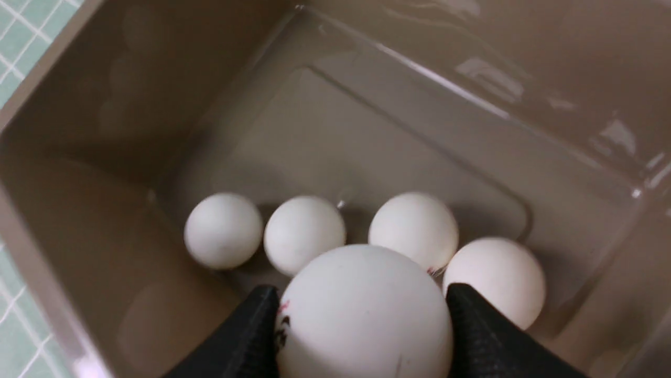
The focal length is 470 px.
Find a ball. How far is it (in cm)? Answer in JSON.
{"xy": [364, 323], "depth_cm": 9.8}
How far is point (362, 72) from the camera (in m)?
0.314
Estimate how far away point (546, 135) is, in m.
0.260
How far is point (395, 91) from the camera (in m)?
0.302
